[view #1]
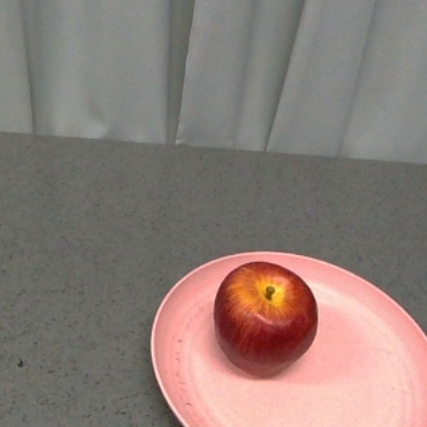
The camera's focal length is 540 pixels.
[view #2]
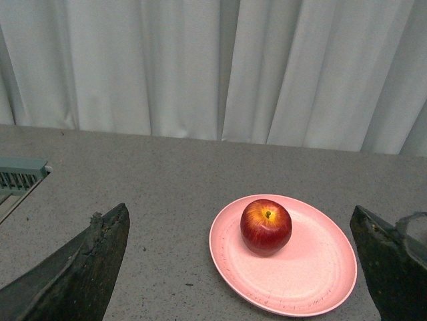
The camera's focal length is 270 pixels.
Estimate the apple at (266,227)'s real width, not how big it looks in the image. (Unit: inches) Approx. 3.2 inches.
